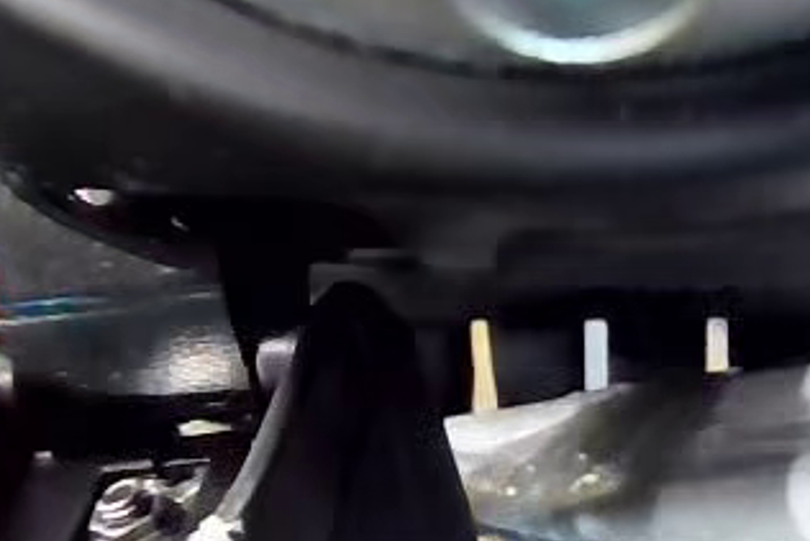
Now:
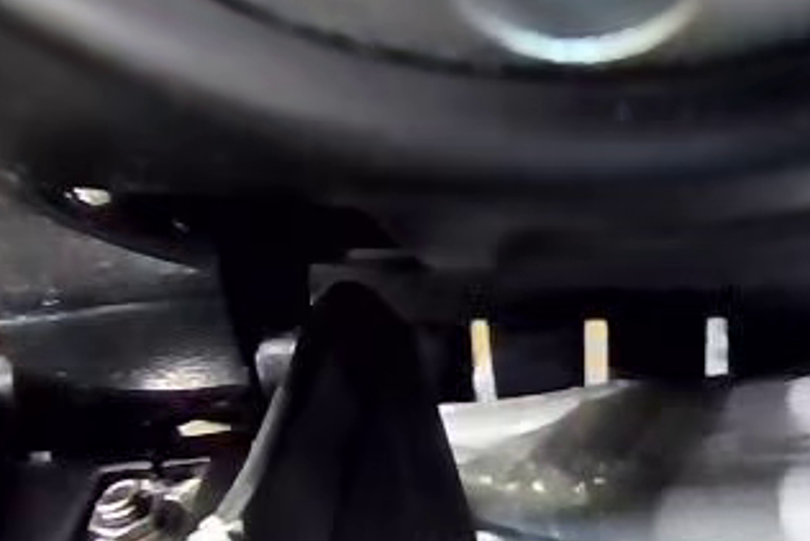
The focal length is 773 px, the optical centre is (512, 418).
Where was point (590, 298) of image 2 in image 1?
on the gripper
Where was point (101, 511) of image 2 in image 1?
on the gripper
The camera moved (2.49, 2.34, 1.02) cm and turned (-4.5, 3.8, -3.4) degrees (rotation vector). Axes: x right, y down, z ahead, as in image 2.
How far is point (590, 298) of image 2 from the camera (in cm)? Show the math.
Same point in image 1: it moves with the camera, so can't triangulate
Estimated depth ≈ 8.6 cm
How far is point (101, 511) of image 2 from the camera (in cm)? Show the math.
Same point in image 1: it moves with the camera, so can't triangulate
Estimated depth ≈ 5.8 cm
